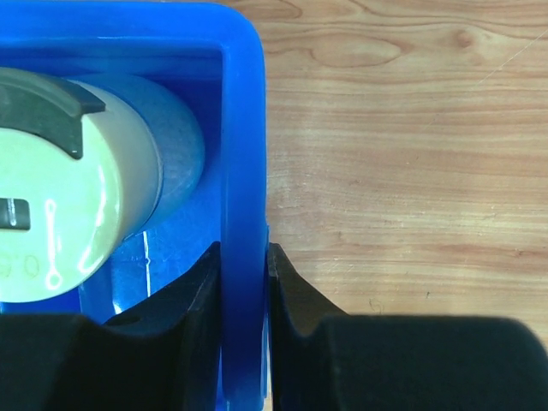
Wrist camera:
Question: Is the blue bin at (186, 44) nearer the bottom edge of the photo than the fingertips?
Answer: No.

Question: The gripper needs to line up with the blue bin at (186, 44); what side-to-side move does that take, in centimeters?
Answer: Roughly 1.7 centimeters to the left for the blue bin at (186, 44).

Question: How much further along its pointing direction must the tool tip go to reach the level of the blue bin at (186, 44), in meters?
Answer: I'd say 0.025 meters.

